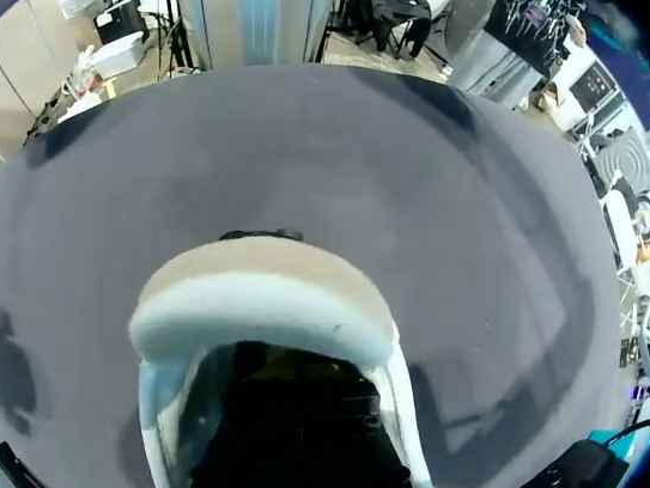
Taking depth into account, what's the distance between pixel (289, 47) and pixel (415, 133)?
43.8 centimetres
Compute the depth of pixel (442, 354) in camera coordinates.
15.1 centimetres
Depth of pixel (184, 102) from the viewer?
17.8 centimetres
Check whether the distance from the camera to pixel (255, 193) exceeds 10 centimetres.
Yes
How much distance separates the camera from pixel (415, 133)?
21.1 centimetres
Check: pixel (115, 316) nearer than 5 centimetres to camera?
No
